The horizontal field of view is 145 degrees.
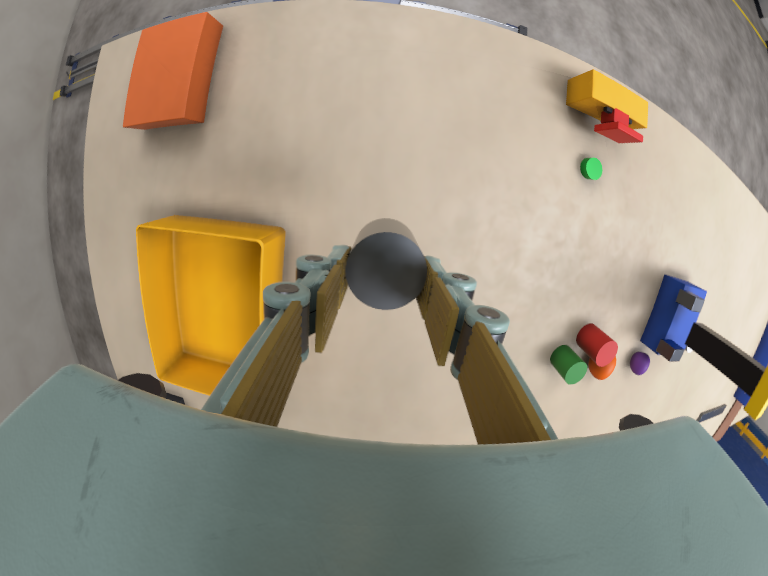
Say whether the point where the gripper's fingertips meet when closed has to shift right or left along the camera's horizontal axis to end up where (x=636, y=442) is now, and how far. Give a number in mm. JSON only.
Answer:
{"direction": "right", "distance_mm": 37}

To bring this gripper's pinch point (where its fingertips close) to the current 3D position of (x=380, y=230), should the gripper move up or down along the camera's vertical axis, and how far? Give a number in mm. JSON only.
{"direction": "up", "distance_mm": 33}

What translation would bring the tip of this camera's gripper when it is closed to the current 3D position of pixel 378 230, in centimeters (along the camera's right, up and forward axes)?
(-0.4, 3.3, -0.9)

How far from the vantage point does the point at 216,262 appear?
0.453 m

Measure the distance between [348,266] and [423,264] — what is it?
47 mm

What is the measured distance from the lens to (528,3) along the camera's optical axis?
905 mm

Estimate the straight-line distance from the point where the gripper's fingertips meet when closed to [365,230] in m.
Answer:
0.043

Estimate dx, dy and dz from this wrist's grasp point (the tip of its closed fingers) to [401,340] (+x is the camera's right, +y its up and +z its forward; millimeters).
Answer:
(30, -93, 312)

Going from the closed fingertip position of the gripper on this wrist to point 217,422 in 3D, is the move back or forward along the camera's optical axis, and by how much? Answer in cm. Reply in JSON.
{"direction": "back", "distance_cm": 17.1}

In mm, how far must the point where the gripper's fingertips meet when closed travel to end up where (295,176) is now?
299

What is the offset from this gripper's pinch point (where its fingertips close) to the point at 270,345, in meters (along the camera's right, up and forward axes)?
(-0.035, -0.021, -0.114)

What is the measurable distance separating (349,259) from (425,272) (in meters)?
0.049

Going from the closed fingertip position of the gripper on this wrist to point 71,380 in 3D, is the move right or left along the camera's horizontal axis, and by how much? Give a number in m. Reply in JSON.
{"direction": "left", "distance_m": 0.045}

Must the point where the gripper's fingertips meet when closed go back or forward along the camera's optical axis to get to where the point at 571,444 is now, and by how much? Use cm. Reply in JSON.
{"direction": "back", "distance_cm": 16.9}

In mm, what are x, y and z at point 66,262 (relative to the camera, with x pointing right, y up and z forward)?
(-2282, 183, 1310)

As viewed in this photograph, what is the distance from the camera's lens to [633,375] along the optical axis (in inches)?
22.52

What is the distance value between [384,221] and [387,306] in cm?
6.8

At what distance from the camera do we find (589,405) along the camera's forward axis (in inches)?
23.41

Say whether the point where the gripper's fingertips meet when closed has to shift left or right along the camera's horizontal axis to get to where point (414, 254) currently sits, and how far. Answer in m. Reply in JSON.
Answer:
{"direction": "right", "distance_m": 0.019}

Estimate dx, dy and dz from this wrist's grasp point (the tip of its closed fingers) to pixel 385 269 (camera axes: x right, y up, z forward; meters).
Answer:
(0.001, 0.008, -0.009)
